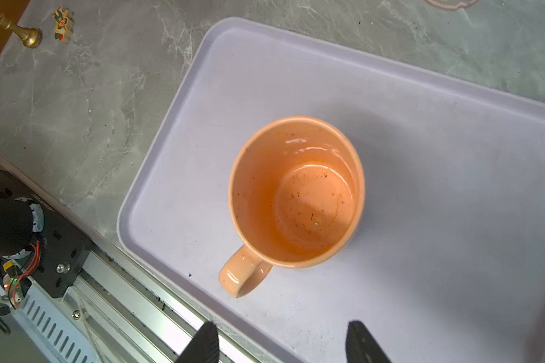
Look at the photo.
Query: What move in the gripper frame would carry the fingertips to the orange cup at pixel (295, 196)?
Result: 0.010 meters right / 0.039 meters down / 0.161 meters forward
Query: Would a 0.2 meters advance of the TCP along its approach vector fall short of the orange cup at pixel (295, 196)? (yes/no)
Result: no
